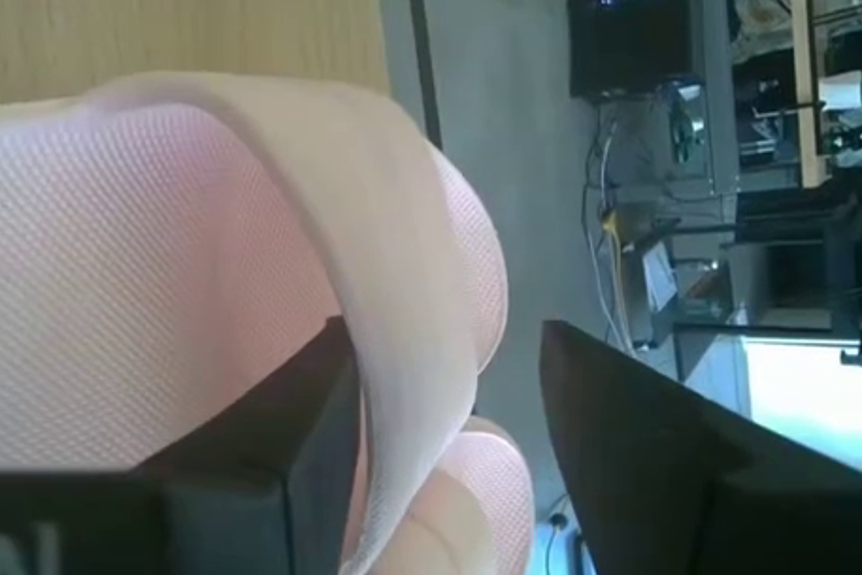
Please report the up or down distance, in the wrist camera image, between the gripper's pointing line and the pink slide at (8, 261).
up by 12 mm
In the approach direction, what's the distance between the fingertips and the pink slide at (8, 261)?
17 mm
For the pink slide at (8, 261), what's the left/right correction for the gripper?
left by 84 mm
